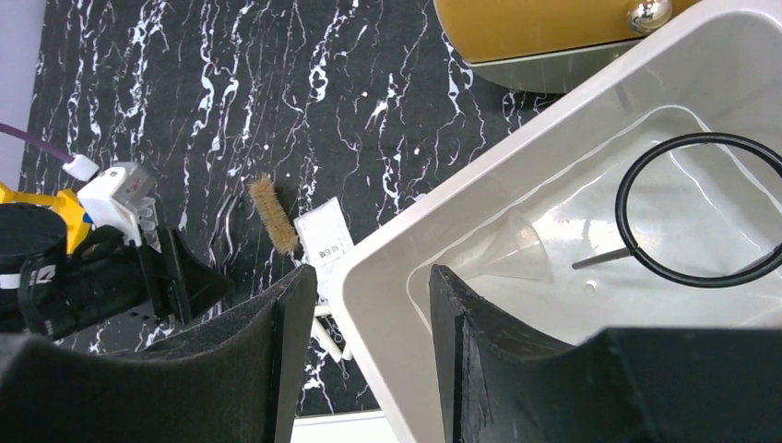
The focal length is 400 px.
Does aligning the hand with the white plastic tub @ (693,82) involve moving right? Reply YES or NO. YES.
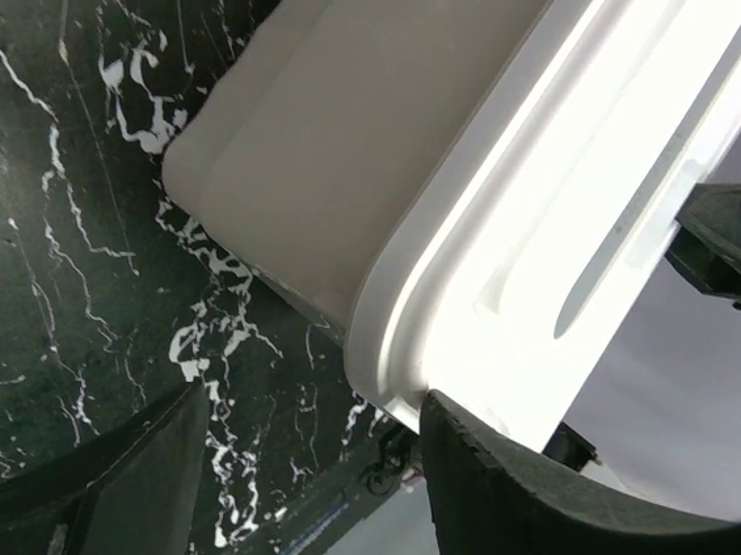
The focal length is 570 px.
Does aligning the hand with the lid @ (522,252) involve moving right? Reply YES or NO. YES.
